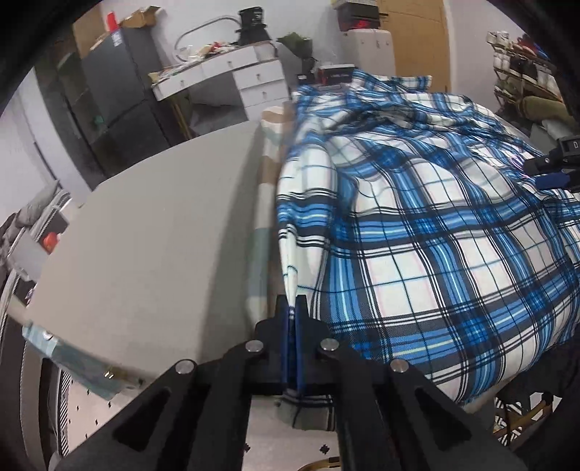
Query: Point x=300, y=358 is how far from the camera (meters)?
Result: Approximately 0.075 meters.
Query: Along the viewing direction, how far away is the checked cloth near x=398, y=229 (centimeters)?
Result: Roughly 17.5 centimeters.
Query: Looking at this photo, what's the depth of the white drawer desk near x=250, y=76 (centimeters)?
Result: That's 115.7 centimeters.
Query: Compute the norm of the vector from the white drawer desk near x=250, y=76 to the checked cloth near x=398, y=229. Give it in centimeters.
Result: Around 153.7 centimeters.
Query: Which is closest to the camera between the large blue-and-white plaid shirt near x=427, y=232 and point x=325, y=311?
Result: The closer one is point x=325, y=311.
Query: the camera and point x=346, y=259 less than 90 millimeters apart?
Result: no
